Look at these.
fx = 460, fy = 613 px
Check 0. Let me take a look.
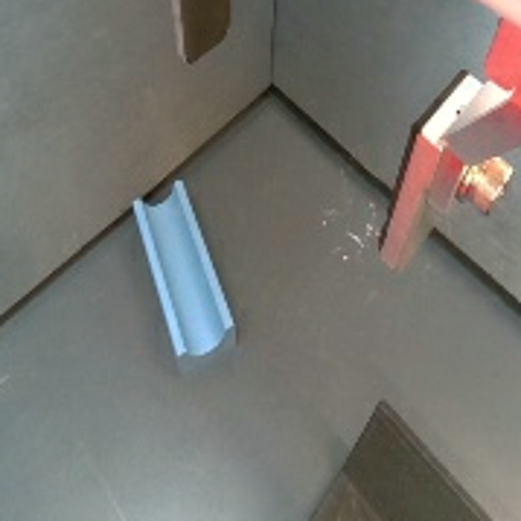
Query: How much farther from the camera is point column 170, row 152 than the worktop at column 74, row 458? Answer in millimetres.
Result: ~81 millimetres.
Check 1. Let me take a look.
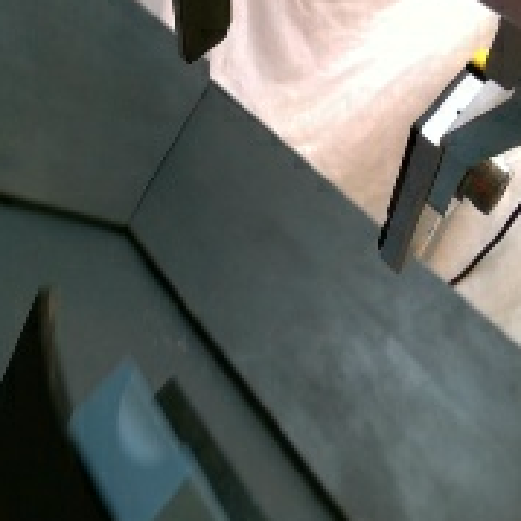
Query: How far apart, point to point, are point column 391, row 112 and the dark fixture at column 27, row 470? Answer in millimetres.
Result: ~535 millimetres.
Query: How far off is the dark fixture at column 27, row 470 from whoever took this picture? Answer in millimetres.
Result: ~164 millimetres.
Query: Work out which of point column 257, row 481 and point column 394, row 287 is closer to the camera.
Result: Point column 257, row 481.
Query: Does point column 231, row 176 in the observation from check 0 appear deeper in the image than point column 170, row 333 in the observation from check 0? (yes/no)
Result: Yes.
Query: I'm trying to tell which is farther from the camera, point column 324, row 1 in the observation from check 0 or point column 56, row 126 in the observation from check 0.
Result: Point column 324, row 1 in the observation from check 0.
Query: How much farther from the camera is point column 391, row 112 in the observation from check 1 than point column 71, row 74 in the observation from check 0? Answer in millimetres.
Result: 274 millimetres.
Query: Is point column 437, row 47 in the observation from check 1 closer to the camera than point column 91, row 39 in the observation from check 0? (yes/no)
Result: No.
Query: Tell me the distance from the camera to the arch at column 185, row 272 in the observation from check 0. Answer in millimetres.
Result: ~317 millimetres.
